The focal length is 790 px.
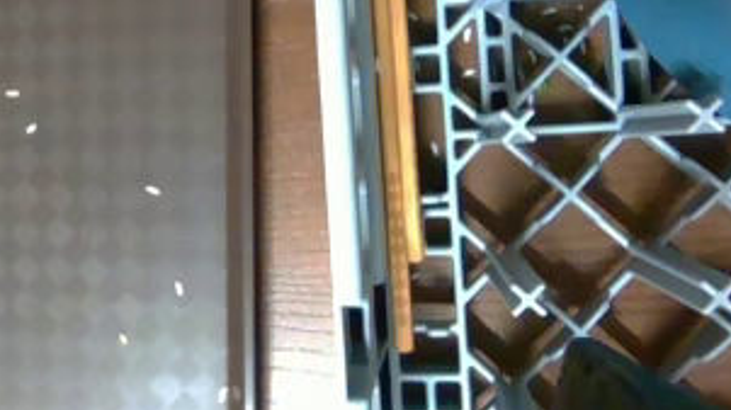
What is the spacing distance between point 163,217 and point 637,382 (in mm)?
292

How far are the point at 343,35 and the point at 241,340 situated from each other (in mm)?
164

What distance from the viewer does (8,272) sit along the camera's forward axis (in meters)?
0.36

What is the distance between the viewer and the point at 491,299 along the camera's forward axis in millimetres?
348

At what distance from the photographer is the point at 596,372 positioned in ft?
0.29

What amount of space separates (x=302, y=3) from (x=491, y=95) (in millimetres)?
90

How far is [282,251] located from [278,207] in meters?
0.02

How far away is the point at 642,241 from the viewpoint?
0.34m

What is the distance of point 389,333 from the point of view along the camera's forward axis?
1.079 feet

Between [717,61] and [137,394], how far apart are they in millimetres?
269

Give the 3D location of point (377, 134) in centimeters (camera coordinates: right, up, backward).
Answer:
(0.4, 2.7, -30.9)

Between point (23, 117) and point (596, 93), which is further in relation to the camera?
point (23, 117)

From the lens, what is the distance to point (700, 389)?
1.139ft

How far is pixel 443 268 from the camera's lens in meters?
0.34

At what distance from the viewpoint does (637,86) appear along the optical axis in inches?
13.02

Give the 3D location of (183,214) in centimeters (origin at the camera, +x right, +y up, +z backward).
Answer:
(-8.3, -0.5, -35.5)

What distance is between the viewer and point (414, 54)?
329 millimetres

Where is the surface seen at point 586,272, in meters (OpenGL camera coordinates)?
(0.086, -0.026, -0.346)

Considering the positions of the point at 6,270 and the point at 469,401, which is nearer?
the point at 469,401

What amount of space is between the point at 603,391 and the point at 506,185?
260 millimetres
